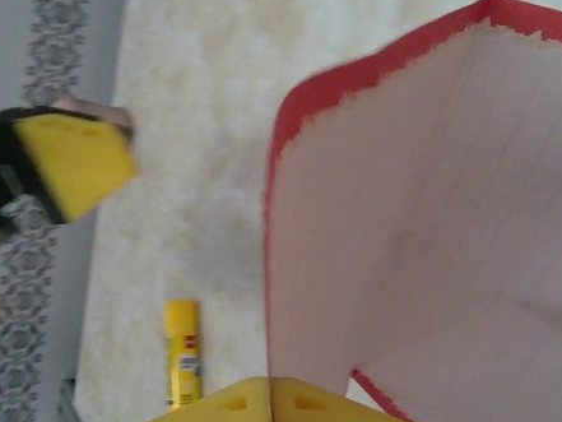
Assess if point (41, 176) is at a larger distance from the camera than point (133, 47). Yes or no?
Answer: No.
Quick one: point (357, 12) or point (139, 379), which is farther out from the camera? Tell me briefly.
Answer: Point (139, 379) is the more distant one.
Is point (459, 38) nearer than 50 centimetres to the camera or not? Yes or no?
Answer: Yes.
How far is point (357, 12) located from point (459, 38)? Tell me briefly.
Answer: Close to 9.0 centimetres.
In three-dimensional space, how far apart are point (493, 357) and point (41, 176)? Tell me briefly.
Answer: My estimate is 22.5 centimetres.
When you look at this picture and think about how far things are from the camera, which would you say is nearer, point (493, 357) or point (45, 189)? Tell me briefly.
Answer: Point (493, 357) is the nearer one.
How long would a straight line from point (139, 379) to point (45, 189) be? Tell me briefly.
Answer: Best guess: 30.7 centimetres.
